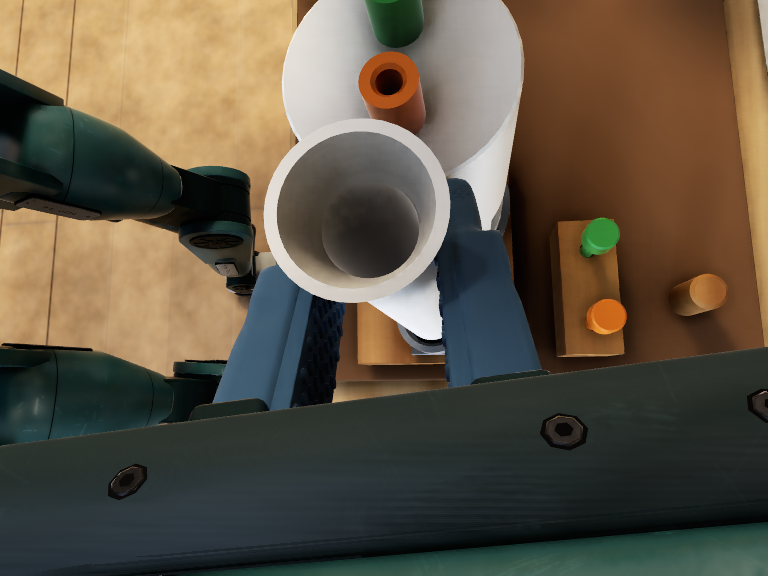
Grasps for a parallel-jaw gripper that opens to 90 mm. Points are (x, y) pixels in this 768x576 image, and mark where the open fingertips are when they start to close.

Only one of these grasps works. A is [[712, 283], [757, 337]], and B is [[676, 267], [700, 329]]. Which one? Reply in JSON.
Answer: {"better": "B", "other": "finger_hits_object"}

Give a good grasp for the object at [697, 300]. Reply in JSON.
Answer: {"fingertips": [[674, 264], [706, 332]]}

